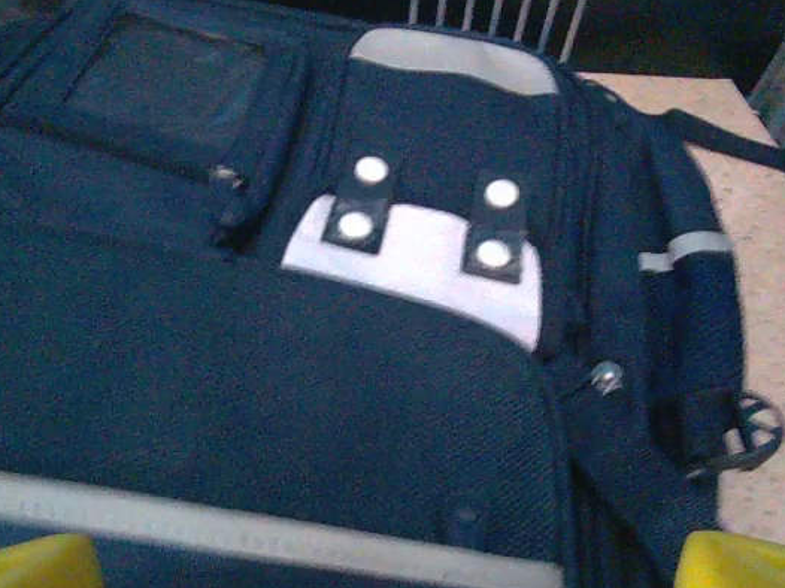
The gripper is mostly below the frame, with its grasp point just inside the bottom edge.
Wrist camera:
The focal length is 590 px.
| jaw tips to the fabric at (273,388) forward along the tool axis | 9.0 cm. |
